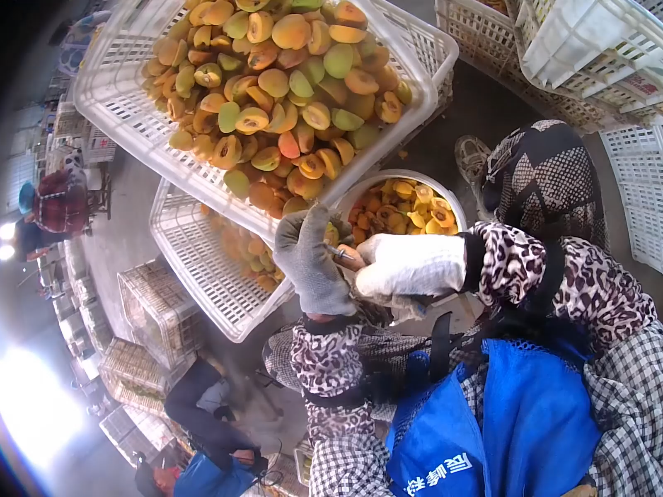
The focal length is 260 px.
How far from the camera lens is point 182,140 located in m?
0.356

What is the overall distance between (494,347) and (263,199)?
0.404 m

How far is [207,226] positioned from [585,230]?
1.072 m

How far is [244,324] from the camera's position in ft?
2.406

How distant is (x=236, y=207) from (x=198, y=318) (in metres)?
1.000

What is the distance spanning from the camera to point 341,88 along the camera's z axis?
1.027ft

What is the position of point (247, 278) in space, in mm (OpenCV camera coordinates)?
(-310, 106, 888)

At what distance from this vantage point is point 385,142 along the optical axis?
34.8 cm

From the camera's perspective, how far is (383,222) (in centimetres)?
52.0

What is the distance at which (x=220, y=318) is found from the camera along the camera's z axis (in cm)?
69.5

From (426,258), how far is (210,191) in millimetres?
332

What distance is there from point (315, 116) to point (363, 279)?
0.786ft

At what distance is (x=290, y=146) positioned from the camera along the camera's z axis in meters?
0.375

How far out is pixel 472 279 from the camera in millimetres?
216

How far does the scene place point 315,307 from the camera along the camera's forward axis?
10.84 inches

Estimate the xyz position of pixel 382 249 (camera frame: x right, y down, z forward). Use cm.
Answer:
(5.0, 0.1, 24.7)

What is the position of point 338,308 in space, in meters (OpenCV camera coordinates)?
(0.007, 0.066, 0.277)
